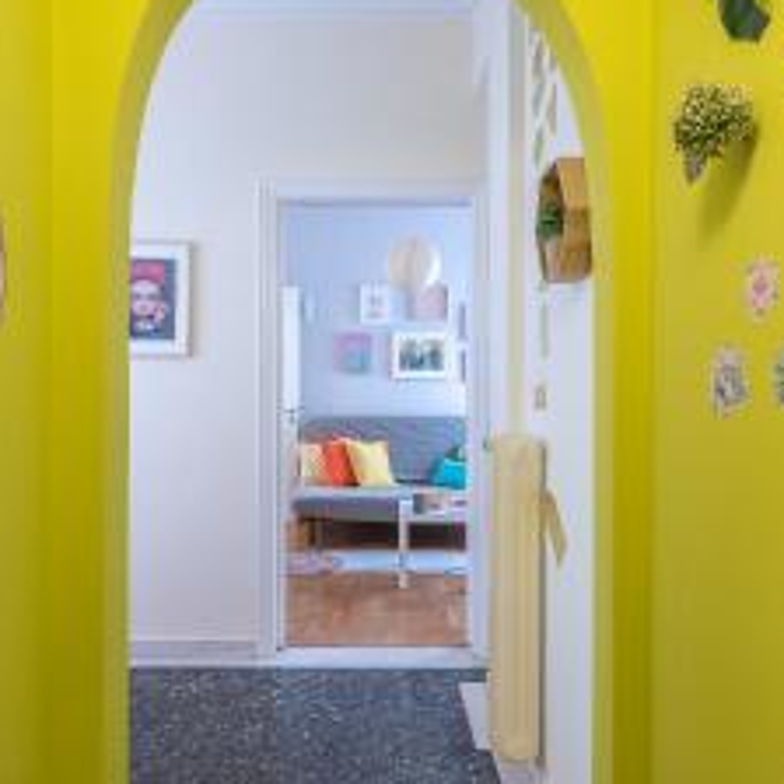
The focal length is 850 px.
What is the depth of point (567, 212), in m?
1.84
